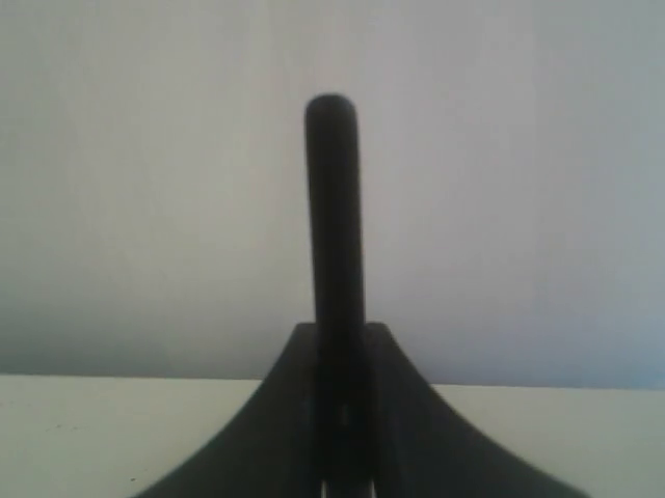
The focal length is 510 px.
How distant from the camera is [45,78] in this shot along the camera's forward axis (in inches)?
21.51

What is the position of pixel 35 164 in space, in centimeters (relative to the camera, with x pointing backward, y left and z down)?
(-60.3, 34.4, -7.3)

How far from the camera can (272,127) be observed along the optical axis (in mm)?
535

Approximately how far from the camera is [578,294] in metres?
0.581

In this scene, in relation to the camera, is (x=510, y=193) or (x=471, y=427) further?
(x=510, y=193)

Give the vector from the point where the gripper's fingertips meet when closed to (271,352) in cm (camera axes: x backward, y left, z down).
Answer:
(-56.3, 8.1, 13.3)

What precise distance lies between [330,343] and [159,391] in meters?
0.580

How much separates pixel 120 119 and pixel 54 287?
27.7 centimetres

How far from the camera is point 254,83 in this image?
0.514 metres

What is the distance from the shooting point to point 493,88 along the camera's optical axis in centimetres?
48.9

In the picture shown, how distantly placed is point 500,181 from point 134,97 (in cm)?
39.3

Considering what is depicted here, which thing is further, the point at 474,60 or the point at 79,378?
the point at 79,378

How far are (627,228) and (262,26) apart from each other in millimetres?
423

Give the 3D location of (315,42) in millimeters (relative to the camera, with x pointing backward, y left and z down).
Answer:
(-487, 15, -176)

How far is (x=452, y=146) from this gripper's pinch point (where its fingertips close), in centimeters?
43.6

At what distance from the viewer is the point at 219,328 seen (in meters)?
0.679

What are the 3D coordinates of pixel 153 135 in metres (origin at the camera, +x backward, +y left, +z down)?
(-0.561, 0.194, -0.100)

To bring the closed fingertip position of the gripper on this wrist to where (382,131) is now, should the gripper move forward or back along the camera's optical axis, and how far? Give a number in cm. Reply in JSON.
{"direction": "forward", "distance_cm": 40.2}

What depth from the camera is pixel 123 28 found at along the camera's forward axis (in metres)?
0.508

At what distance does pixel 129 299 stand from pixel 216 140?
27.0 cm

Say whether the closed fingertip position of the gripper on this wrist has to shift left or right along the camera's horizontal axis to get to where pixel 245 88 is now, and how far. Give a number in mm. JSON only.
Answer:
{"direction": "left", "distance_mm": 88}

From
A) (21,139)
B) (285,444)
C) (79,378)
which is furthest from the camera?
(79,378)

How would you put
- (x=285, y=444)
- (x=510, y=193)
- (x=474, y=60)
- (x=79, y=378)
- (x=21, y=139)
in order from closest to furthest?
1. (x=285, y=444)
2. (x=474, y=60)
3. (x=510, y=193)
4. (x=21, y=139)
5. (x=79, y=378)

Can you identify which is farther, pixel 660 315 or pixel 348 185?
pixel 660 315

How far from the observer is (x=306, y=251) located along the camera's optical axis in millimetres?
600

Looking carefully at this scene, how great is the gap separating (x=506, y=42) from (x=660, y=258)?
0.945 ft

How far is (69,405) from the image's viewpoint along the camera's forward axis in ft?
1.986
